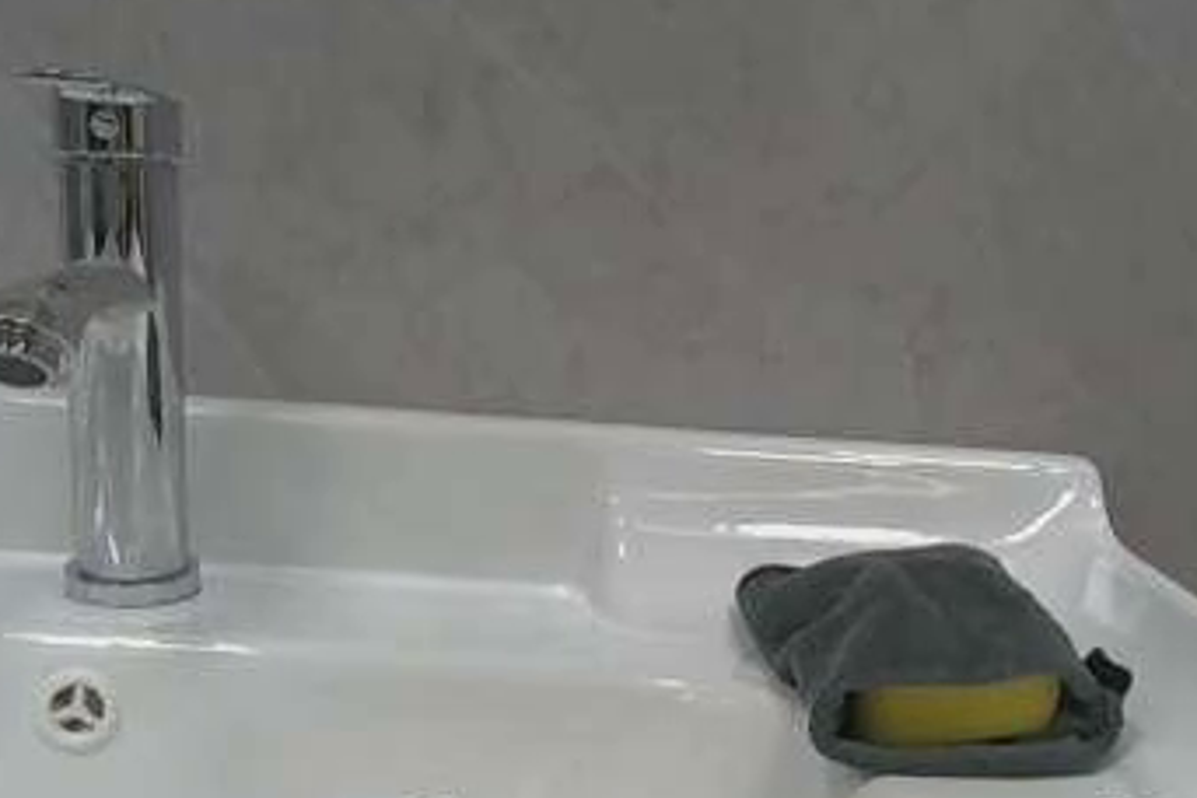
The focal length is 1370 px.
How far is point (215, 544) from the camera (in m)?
0.582
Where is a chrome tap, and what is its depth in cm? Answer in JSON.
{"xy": [120, 288], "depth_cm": 48.2}
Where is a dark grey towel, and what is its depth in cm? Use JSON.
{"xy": [845, 628], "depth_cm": 46.3}
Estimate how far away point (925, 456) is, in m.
0.611
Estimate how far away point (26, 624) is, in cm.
50.1
